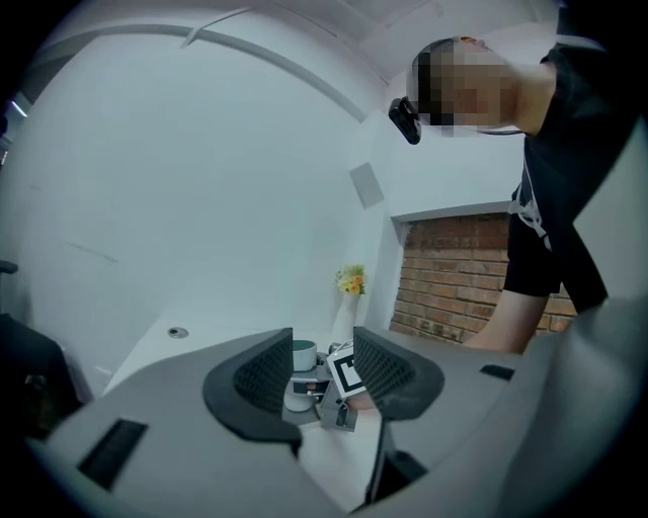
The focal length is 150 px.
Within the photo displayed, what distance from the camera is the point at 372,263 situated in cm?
70.8

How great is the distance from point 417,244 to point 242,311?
879 millimetres

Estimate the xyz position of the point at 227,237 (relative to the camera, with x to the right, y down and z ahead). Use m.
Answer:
(-0.351, -0.078, 0.503)

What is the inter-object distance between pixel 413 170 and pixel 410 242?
0.384 meters

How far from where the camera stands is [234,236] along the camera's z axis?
20.34 inches

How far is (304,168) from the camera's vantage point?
646 millimetres

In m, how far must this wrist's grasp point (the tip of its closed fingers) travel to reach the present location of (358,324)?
0.637

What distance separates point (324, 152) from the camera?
2.278 ft

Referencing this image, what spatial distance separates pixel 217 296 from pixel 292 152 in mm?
686

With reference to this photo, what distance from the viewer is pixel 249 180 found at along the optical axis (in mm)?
527

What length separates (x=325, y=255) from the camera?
2.360ft

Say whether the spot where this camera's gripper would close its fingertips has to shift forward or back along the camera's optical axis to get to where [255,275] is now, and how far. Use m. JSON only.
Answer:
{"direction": "forward", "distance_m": 0.458}

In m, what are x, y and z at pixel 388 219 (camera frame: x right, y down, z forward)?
(0.328, -0.201, 0.728)

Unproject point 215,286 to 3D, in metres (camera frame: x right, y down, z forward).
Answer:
(-0.396, 0.103, 0.486)

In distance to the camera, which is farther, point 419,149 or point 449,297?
point 419,149

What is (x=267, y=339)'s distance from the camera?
0.254ft

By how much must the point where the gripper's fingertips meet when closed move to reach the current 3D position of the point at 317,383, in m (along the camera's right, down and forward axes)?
(-0.017, 0.129, 0.075)

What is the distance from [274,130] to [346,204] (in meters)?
0.505

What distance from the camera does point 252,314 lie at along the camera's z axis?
563 millimetres

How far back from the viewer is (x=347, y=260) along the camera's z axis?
0.785 m

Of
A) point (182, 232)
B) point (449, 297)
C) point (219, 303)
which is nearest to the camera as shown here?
point (182, 232)

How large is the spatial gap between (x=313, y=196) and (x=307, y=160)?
7.29 inches

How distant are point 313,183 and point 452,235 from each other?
699mm

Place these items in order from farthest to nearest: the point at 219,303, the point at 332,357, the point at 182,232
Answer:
1. the point at 219,303
2. the point at 182,232
3. the point at 332,357

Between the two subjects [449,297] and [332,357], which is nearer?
[332,357]

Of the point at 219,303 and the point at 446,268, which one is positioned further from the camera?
the point at 446,268

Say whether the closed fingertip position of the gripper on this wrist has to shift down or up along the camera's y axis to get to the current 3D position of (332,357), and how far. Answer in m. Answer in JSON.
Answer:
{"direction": "down", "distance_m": 0.086}
